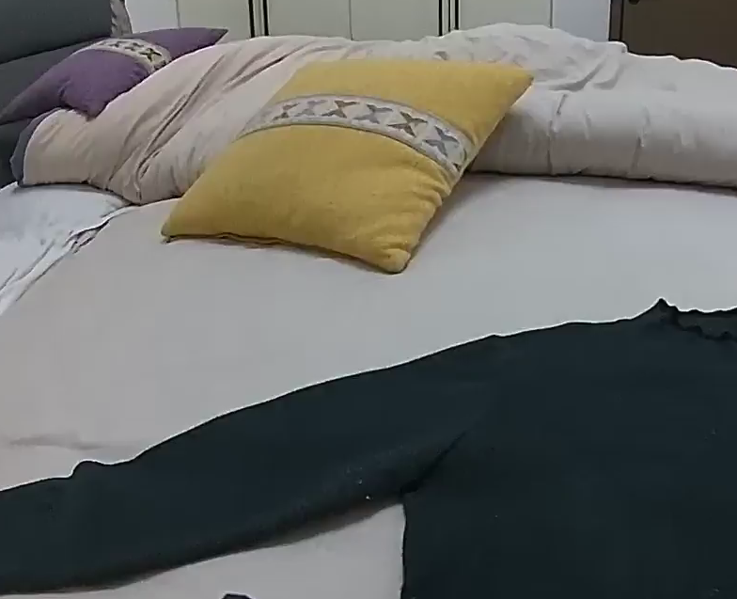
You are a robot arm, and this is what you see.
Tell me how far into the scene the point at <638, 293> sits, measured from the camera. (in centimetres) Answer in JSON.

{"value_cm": 51.1}

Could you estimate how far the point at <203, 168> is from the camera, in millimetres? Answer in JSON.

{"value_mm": 983}

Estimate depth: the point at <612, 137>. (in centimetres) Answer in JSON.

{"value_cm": 75.4}

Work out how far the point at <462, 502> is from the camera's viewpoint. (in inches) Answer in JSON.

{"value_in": 12.0}

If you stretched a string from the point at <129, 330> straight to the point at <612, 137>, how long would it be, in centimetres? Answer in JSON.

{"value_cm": 67.6}

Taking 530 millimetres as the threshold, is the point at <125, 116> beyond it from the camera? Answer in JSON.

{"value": true}

